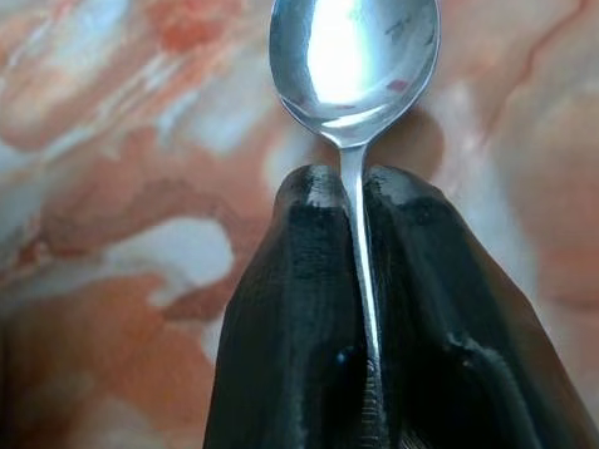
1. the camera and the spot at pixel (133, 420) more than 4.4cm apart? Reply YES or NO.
YES
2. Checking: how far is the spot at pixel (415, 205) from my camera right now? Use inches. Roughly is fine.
3
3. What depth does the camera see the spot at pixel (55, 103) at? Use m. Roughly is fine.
0.18
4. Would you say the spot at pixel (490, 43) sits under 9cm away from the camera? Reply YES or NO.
NO
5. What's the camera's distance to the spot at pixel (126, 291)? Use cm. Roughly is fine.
12
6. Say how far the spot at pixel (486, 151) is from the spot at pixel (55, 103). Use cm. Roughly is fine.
15
